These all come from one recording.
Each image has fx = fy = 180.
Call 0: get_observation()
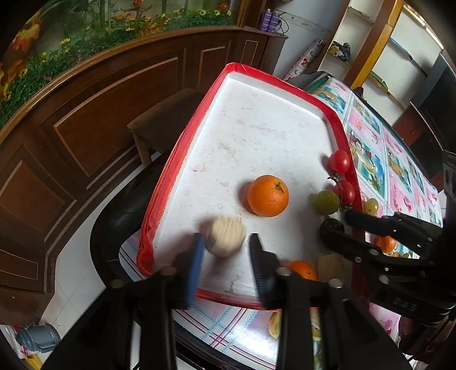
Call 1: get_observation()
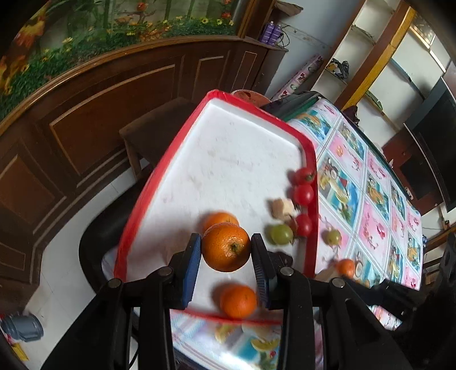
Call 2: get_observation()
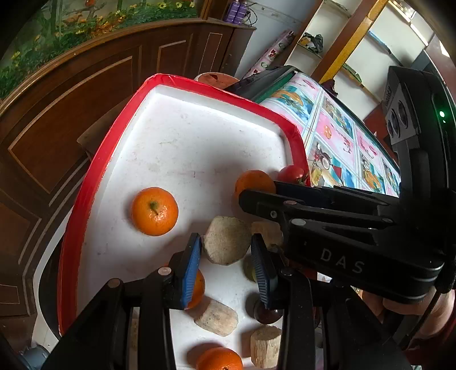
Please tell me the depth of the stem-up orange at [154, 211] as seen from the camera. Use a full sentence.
The range from the camera to the stem-up orange at [154, 211] is 10.5 cm.

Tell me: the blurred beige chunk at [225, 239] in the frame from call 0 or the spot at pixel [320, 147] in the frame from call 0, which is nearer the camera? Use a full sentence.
Out of the blurred beige chunk at [225, 239] in the frame from call 0 and the spot at pixel [320, 147] in the frame from call 0, closest to the camera is the blurred beige chunk at [225, 239] in the frame from call 0.

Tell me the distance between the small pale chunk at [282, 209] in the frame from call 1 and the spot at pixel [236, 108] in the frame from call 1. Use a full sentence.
Measured in 3D, the distance from the small pale chunk at [282, 209] in the frame from call 1 to the spot at pixel [236, 108] in the frame from call 1 is 18.1 cm.

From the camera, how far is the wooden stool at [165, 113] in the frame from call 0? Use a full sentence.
The wooden stool at [165, 113] in the frame from call 0 appears at a camera distance of 60.2 cm.

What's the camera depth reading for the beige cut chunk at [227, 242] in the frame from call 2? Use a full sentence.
Seen from the camera, the beige cut chunk at [227, 242] in the frame from call 2 lies at a depth of 10.9 cm.

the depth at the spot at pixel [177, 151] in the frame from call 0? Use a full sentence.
The estimated depth of the spot at pixel [177, 151] in the frame from call 0 from the camera is 12.7 cm.

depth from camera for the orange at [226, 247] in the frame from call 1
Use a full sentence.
The camera is separated from the orange at [226, 247] in the frame from call 1 by 10.5 cm.

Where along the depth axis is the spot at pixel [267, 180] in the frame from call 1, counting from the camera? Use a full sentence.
Seen from the camera, the spot at pixel [267, 180] in the frame from call 1 lies at a depth of 23.7 cm.

